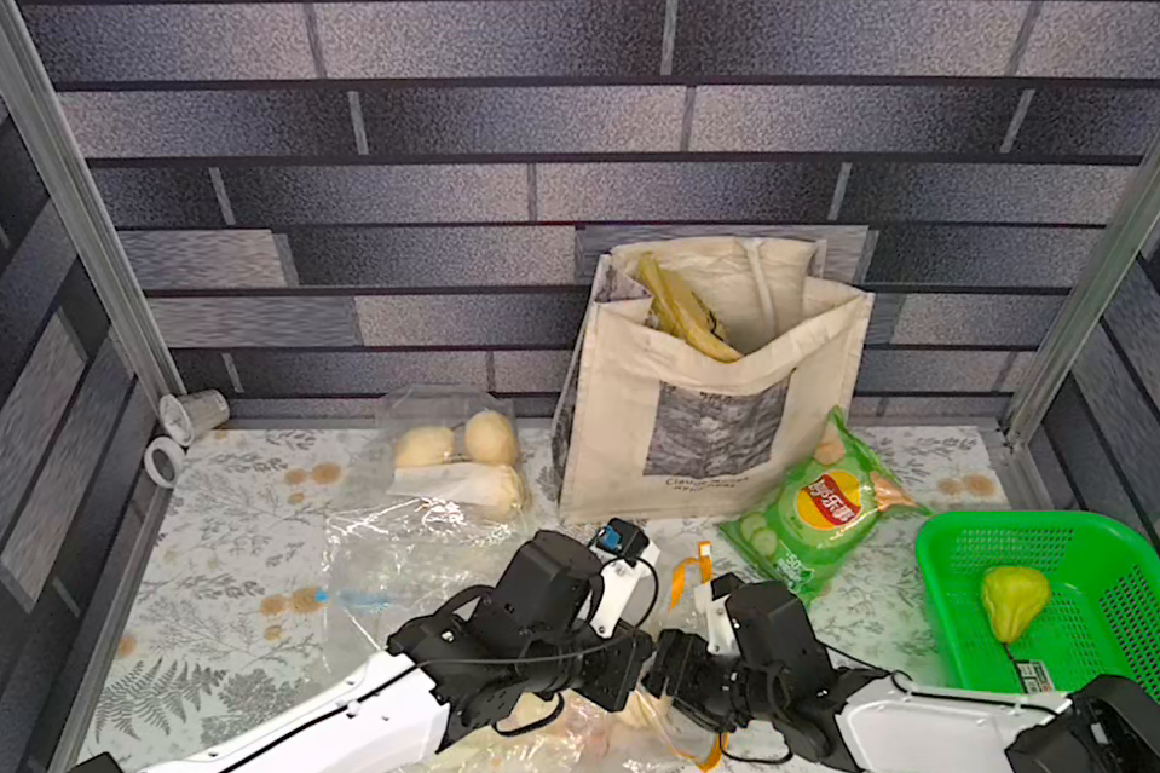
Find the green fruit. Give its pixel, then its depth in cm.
(1011, 595), 98.8 cm
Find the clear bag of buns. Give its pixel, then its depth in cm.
(459, 451), 113.9 cm
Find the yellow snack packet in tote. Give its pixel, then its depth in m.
(676, 309), 0.974 m
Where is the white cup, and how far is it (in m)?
(184, 415), 1.169 m
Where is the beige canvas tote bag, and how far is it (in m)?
(699, 374), 0.902 m
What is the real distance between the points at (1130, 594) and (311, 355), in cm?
104.4
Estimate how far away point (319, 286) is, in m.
1.11
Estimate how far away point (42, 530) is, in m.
0.94
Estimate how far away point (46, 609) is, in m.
0.96
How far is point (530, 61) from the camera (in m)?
0.90
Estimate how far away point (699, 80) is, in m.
0.92
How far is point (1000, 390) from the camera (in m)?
1.24
